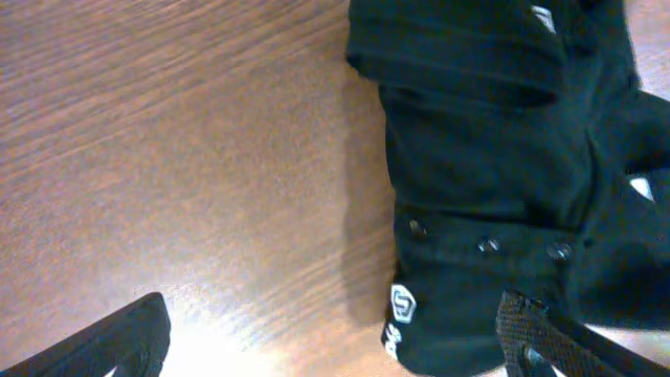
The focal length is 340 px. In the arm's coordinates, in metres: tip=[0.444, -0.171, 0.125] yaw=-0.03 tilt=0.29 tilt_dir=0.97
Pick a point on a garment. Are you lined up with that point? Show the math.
Garment: pixel (527, 126)
Where the gripper would land: (302, 197)
Gap right in the picture: about 0.108 m
Gap up in the picture: about 0.049 m
Picture right, in the arm's axes = (cos(yaw), sin(yaw)) = (cos(-0.03), sin(-0.03)) = (1.000, -0.030)
Picture up, in the arm's axes = (-sin(yaw), cos(yaw)) = (0.030, 1.000)
Move = gap right * picture right + gap up * picture up = 0.108 * (1.000, -0.030) + 0.049 * (0.030, 1.000) = (0.109, 0.046) m
Target = tip + move = (0.444, -0.171) + (0.109, 0.046) = (0.553, -0.125) m
Length of the move = sqrt(0.109^2 + 0.046^2) = 0.118 m
Lined up (within 0.02 m)? 0.118 >= 0.02, so no
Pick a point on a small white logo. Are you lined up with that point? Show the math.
Small white logo: pixel (403, 303)
Where the gripper would land: (302, 197)
Gap right in the picture: about 0.060 m
Gap up in the picture: about -0.059 m
Picture right, in the arm's axes = (cos(yaw), sin(yaw)) = (cos(-0.03), sin(-0.03)) = (1.000, -0.030)
Picture up, in the arm's axes = (-sin(yaw), cos(yaw)) = (0.030, 1.000)
Move = gap right * picture right + gap up * picture up = 0.060 * (1.000, -0.030) + (-0.059) * (0.030, 1.000) = (0.058, -0.061) m
Target = tip + move = (0.444, -0.171) + (0.058, -0.061) = (0.502, -0.232) m
Length of the move = sqrt(0.058^2 + (-0.061)^2) = 0.084 m
Lined up (within 0.02 m)? 0.084 >= 0.02, so no
